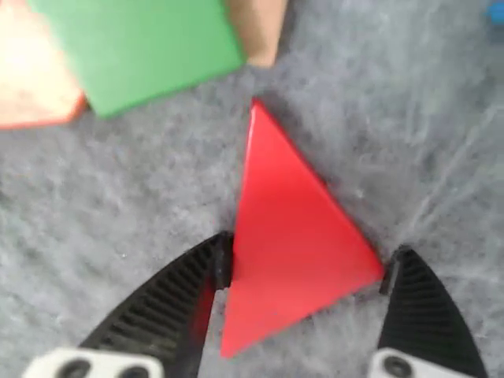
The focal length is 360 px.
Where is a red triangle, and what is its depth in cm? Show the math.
Location: (303, 256)
Edges: (236, 227), (367, 243)
Apparent size = sqrt((367 - 236)^2 + (243 - 227)^2) = 132 px
Real size ≈ 4.0 cm
Distance from the camera = focal length * real size / apparent size = 360 * 4.0 / 132 = 10.9 cm
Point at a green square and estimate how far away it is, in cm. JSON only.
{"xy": [135, 51], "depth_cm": 7.6}
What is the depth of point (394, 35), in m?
0.086
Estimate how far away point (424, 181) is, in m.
0.102
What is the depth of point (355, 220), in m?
0.109
